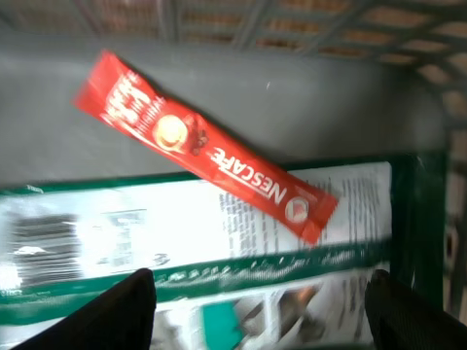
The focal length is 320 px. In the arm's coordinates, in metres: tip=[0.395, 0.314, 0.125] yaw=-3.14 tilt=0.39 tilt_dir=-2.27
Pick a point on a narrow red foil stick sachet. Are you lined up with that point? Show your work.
Narrow red foil stick sachet: pixel (116, 97)
Where the gripper would land: (214, 206)
Offset right in the image ~ -0.052 m
Offset up in the image ~ 0.062 m
Image right, in the arm's axes = (cos(yaw), sin(yaw)) = (cos(-3.14), sin(-3.14)) = (-1.000, -0.002)
Image up, in the arm's axes = (-sin(yaw), cos(yaw)) = (0.002, -1.000)
Move = offset right * image right + offset up * image up = -0.052 * (-1.000, -0.002) + 0.062 * (0.002, -1.000) = (0.052, -0.062) m
New position = tip + move = (0.395, 0.314) + (0.052, -0.062) = (0.447, 0.252) m
Length of the move = sqrt(0.052**2 + (-0.062)**2) = 0.081 m
Lined up (within 0.02 m)? 0.081 >= 0.02, so no
